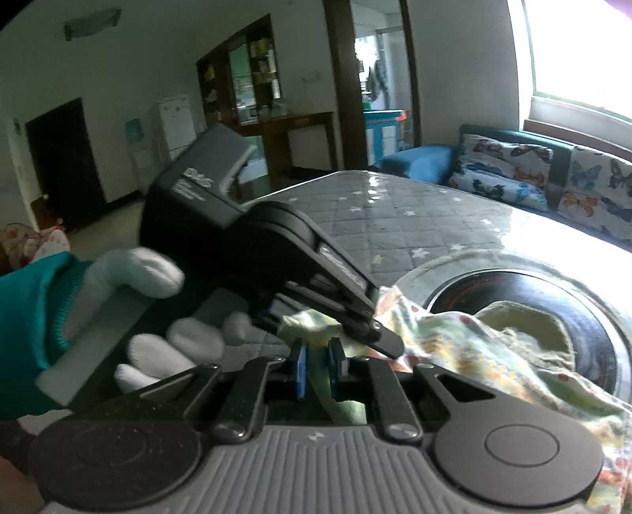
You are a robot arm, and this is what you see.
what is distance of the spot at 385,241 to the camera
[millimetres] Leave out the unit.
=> 409
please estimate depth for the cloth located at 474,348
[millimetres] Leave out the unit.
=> 204
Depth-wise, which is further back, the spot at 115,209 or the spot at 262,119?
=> spot at 115,209
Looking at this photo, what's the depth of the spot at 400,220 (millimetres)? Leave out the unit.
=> 464
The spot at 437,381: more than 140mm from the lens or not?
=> No
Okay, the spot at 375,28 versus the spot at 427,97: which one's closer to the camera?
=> spot at 427,97
